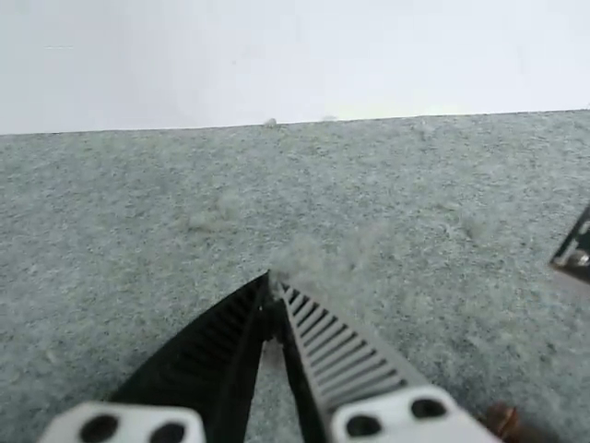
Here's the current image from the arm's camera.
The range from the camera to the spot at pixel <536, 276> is 264 millimeters.
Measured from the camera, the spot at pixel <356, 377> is 90 millimeters away.
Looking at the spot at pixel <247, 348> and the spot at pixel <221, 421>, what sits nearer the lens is the spot at pixel <221, 421>.
